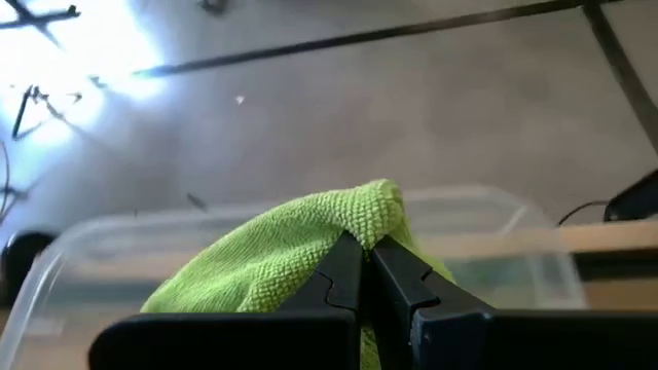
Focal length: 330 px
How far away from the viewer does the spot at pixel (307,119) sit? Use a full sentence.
The distance from the camera to the spot at pixel (307,119) comes out to 120.0 centimetres.
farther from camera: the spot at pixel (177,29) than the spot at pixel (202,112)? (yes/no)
yes
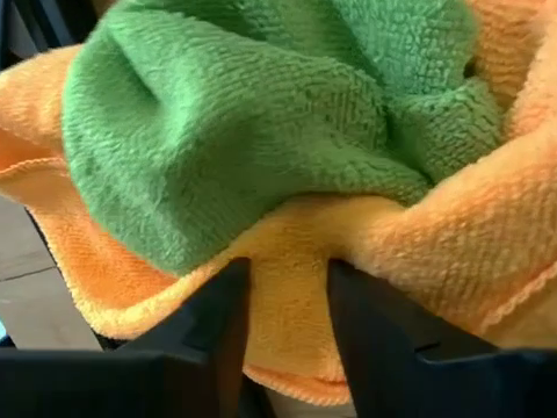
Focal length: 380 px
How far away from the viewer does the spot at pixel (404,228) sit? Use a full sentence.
The distance from the camera to the spot at pixel (404,228) comes out to 8.1 centimetres.
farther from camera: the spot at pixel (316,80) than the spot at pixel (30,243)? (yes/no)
no
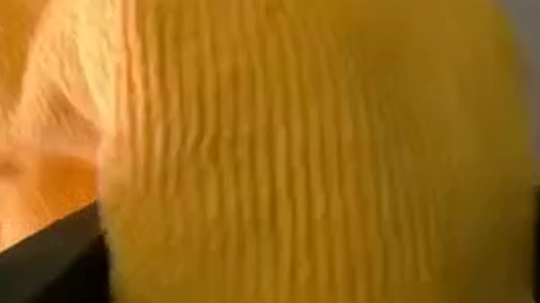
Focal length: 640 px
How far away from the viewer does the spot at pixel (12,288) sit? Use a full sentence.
The distance from the camera to the spot at pixel (12,288) comes out to 6.9 centimetres.
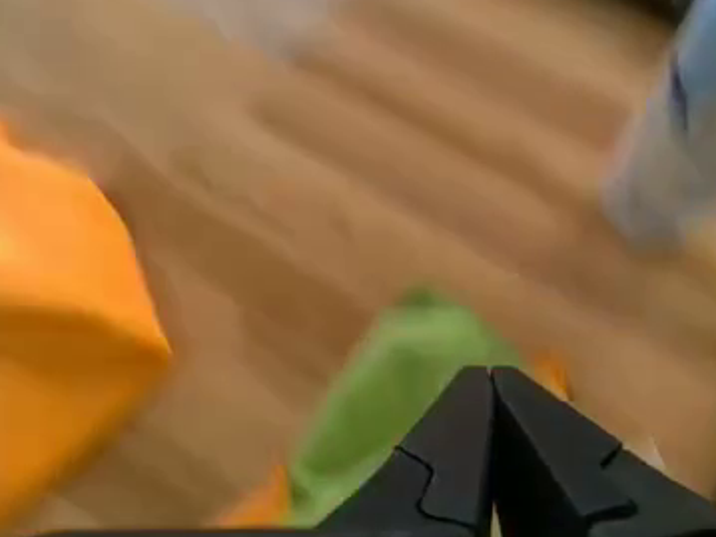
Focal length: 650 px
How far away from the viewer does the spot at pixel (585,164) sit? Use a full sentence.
The distance from the camera to the spot at pixel (585,164) comes out to 35.1 centimetres.
